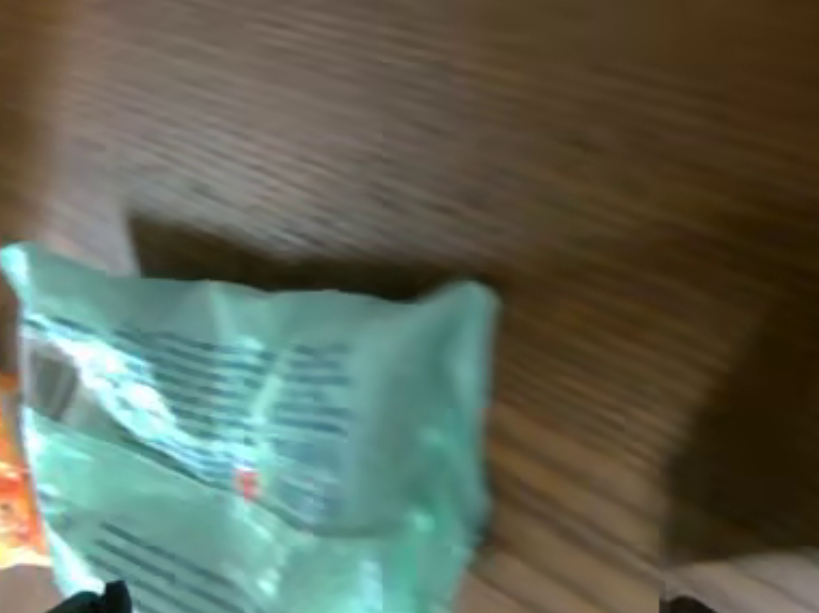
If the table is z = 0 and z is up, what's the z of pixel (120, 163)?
~0.000 meters
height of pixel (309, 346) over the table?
~0.017 meters
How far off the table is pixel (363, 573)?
~0.024 meters
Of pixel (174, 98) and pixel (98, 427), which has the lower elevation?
Pixel (174, 98)
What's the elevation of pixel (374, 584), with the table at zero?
~0.024 meters
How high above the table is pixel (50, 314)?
~0.025 meters
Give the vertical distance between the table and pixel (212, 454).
~0.025 meters
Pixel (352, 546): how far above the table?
~0.024 meters
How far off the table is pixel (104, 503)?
~0.032 meters
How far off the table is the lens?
~0.095 meters
